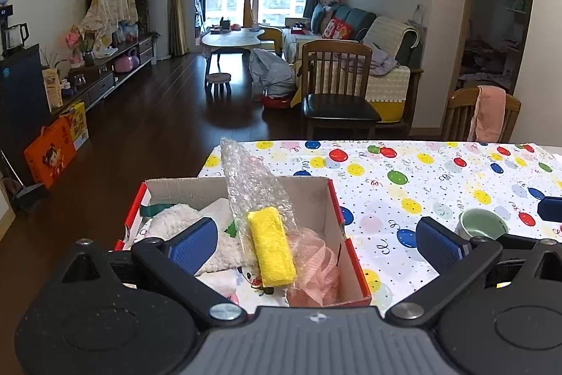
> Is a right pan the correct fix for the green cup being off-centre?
yes
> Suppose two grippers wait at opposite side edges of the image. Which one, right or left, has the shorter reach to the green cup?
right
